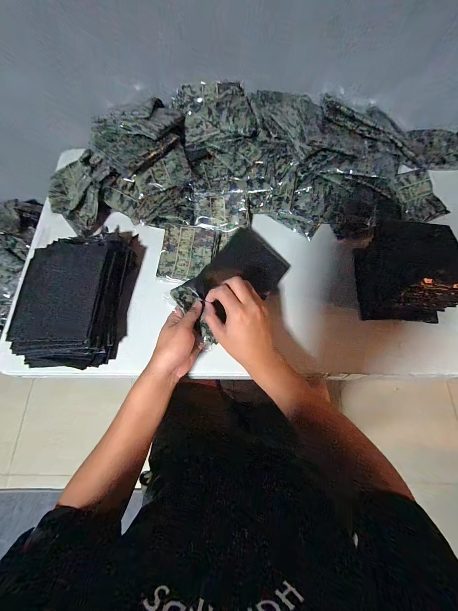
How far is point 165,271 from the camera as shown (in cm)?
50.6

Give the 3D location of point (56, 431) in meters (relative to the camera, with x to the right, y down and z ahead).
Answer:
(-0.946, 0.691, 1.277)

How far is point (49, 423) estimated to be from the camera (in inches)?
49.45

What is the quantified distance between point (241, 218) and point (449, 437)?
1350 mm

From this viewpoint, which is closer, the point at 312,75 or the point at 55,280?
the point at 55,280

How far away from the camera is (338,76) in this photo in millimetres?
506

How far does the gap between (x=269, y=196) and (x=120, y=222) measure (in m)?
0.357

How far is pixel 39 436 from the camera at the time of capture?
122.3 cm

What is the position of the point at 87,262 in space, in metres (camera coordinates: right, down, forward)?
(-0.265, -0.081, 0.435)

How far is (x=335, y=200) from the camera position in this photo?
492 mm

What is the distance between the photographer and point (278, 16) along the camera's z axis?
484 mm

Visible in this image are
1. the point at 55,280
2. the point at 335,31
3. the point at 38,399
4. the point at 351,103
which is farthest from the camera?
the point at 38,399

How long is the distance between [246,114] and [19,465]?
175.4cm

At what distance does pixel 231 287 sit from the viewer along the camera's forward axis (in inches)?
13.76

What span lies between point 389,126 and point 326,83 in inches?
6.84

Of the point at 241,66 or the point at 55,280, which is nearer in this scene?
the point at 55,280

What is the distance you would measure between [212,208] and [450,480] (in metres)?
1.489

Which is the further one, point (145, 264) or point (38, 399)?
point (38, 399)

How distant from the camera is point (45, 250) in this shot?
45.8 centimetres

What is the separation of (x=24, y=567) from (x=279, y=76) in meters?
0.962

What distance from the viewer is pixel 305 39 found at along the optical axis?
1.611 feet

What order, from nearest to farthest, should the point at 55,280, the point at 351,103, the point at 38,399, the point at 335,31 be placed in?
the point at 55,280 → the point at 335,31 → the point at 351,103 → the point at 38,399

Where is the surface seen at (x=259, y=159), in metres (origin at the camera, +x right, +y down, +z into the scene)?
(0.064, -0.306, 0.487)
